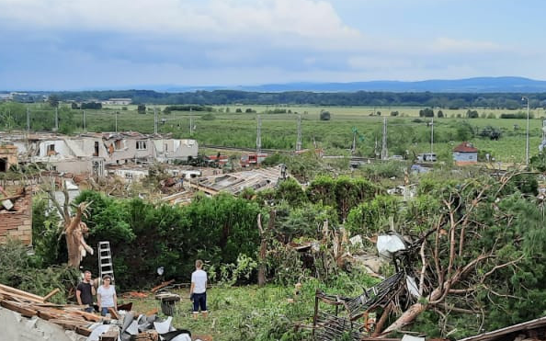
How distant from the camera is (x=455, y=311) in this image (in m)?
13.1

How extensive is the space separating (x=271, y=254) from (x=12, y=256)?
31.4ft

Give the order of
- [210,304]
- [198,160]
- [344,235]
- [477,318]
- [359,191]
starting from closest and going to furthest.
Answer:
[477,318]
[210,304]
[344,235]
[359,191]
[198,160]

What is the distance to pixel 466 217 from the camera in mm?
13885

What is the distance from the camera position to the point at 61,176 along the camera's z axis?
4489cm

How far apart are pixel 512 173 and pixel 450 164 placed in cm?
2979

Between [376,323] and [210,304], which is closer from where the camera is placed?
[376,323]

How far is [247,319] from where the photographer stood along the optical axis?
17449 mm

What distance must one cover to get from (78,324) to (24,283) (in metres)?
8.27

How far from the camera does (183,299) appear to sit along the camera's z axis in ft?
76.1

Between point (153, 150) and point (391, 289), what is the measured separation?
5722 centimetres

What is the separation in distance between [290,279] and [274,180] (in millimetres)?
20542

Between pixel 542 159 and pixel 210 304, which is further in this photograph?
pixel 210 304

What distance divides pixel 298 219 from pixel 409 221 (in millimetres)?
6618

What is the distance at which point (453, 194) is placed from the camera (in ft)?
48.0

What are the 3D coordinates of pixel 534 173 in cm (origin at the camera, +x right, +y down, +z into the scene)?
(450, 5, 1452)

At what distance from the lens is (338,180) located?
117 ft

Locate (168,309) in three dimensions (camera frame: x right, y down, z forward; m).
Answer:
(-2.45, 3.26, 19.78)

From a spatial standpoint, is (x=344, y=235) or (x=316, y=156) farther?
(x=316, y=156)

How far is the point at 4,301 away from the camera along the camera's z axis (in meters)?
11.2

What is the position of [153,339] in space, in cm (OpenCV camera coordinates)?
(-131, 185, 921)

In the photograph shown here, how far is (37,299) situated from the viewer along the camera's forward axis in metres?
11.5

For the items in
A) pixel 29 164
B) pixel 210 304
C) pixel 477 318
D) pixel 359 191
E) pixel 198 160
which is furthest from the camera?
pixel 198 160
